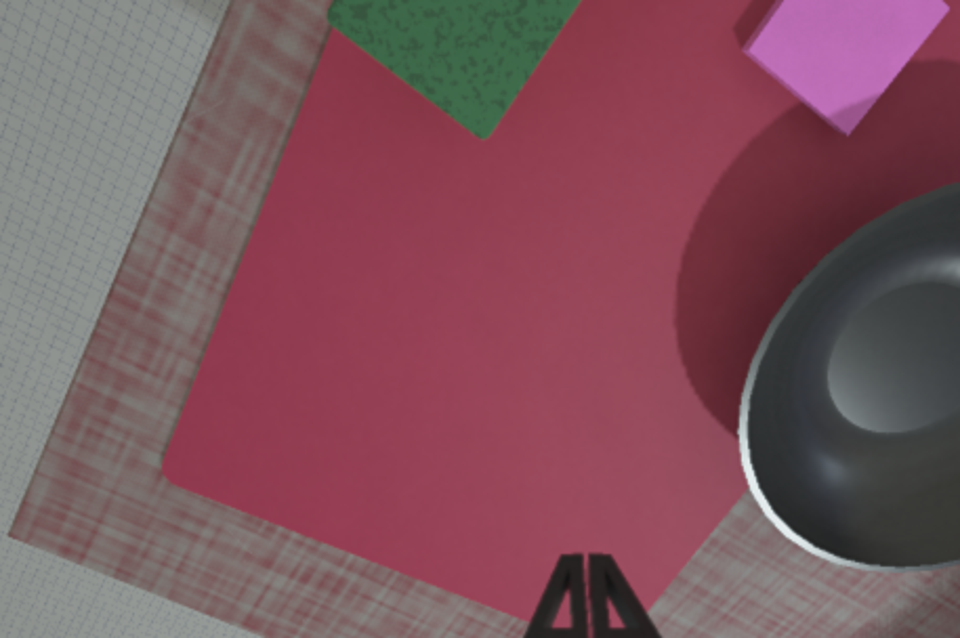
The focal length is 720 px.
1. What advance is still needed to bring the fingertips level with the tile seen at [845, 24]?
7.1in
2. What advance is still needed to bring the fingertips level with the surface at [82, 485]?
6.0in
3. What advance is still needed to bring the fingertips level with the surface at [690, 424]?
6.4in
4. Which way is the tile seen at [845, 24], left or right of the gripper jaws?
right
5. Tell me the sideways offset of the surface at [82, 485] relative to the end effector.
8.4in left
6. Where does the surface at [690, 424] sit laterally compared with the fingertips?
2.3in right
